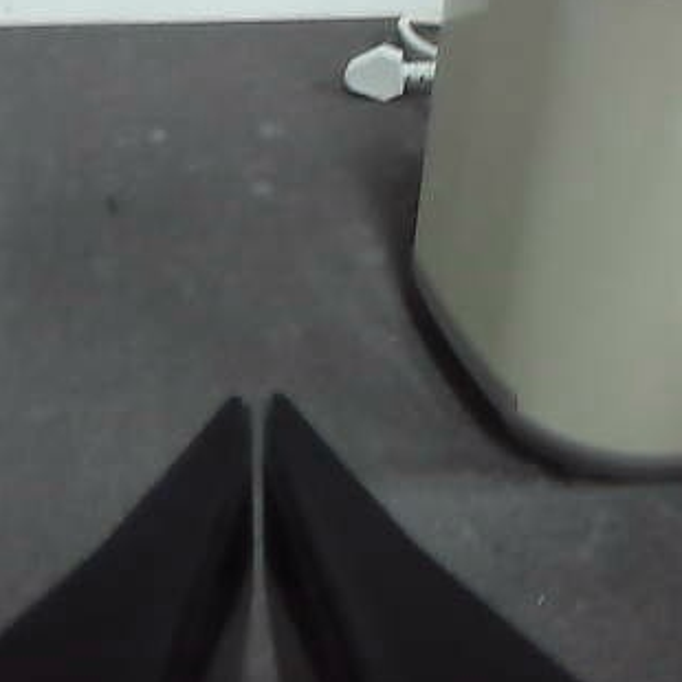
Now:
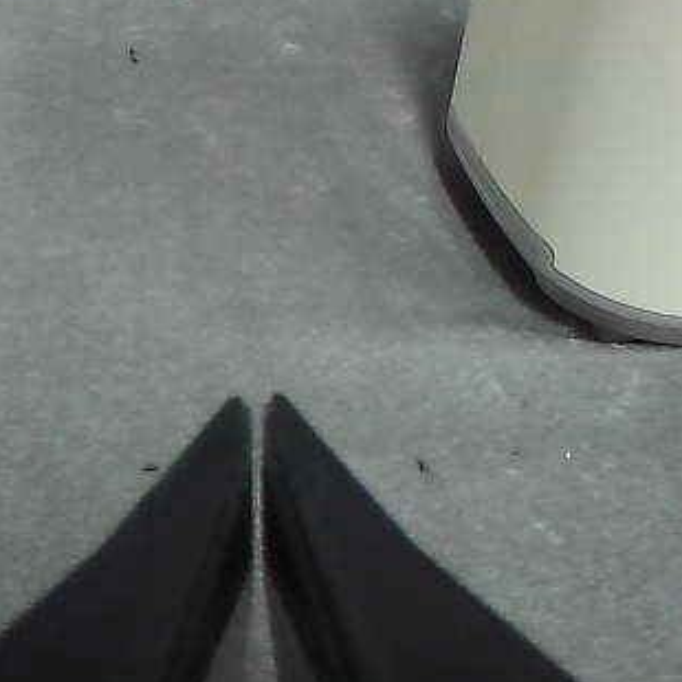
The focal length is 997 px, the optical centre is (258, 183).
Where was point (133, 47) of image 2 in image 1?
[112, 196]
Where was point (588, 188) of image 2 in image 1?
[541, 337]
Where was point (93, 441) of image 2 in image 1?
hidden
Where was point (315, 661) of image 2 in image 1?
on the gripper
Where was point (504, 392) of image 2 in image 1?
[478, 537]
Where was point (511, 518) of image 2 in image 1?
hidden
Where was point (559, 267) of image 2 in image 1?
[523, 409]
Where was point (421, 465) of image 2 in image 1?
hidden
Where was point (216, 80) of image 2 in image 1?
[193, 226]
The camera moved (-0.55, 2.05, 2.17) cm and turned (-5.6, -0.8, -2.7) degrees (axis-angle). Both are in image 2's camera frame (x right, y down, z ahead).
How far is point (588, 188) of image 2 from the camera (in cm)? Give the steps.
In image 1: (541, 337)
Lens distortion: small
With the camera's turn undone = (541, 337) rotated by (5.6, 0.8, 2.7) degrees = (548, 252)
Shift in y = 252 − 188 = 64 px
Pixels from centre = 252 − 183 = 69 px
Depth = (focal length × move down − pixels from centre × move ahead) ÷ shift = (997 × 2.05 − 69 × 2.17) ÷ 64 = (2043.85 − 149.73) ÷ 64 = 1894.12 ÷ 64 = 29.6 cm
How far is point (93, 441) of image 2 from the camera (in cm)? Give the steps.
In image 1: hidden, so can't triangulate
Depth ≈ 27.5 cm
